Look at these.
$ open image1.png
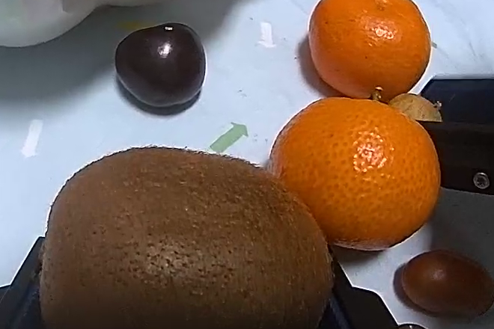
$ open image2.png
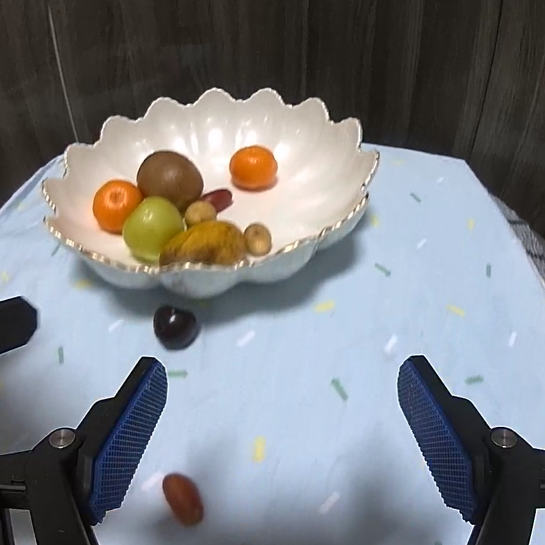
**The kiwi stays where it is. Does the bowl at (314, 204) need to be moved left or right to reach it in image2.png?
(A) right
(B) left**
(B)

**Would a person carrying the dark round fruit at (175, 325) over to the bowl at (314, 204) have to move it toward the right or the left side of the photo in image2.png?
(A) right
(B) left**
(A)

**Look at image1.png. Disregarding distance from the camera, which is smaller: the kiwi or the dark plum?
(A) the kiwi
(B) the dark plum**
(B)

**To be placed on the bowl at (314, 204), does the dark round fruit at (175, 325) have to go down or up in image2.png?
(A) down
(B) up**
(B)

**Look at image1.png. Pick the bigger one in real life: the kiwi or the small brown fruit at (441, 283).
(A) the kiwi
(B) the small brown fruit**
(A)

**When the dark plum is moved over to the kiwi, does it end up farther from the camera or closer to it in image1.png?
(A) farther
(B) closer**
(B)

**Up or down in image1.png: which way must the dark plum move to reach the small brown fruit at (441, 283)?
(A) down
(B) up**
(A)

